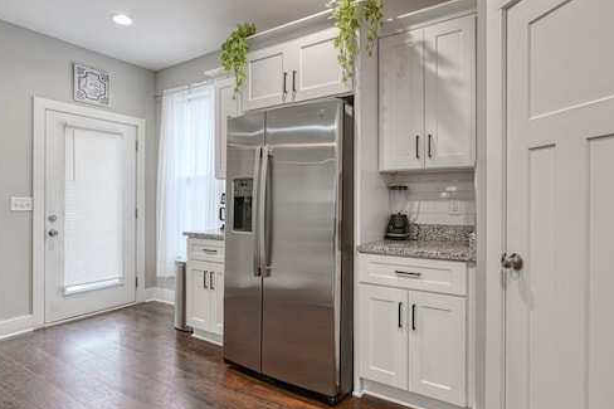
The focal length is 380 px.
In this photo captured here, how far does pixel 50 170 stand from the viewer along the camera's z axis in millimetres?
3706

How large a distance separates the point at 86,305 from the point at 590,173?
14.4ft

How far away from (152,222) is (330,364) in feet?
10.5

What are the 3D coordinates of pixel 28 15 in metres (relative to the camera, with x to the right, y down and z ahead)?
(-2.38, -1.61, 3.27)

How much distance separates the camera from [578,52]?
56.1 inches

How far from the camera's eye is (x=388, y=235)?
8.72 feet

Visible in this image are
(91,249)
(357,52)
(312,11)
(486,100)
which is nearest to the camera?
(486,100)

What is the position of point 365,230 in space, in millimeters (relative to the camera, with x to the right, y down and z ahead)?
(377, 171, 2460)

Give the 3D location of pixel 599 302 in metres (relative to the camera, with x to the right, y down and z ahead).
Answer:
(1.04, 0.35, 1.35)

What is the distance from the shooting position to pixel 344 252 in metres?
2.39

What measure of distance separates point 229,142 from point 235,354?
5.11 feet

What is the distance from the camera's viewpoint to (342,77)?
7.90 feet

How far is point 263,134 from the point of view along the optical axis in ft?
8.62

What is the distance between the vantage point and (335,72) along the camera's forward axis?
97.2 inches

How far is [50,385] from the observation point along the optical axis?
2.48 metres

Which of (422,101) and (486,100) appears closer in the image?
(486,100)

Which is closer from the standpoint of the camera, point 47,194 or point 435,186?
point 435,186

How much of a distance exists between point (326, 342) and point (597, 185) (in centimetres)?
161

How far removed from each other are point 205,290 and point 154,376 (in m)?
0.82

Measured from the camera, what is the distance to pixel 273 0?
9.86ft

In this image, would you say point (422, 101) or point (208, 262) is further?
point (208, 262)

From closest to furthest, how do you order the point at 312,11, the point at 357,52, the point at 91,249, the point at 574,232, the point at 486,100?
1. the point at 574,232
2. the point at 486,100
3. the point at 357,52
4. the point at 312,11
5. the point at 91,249

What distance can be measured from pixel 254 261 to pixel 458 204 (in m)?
1.45
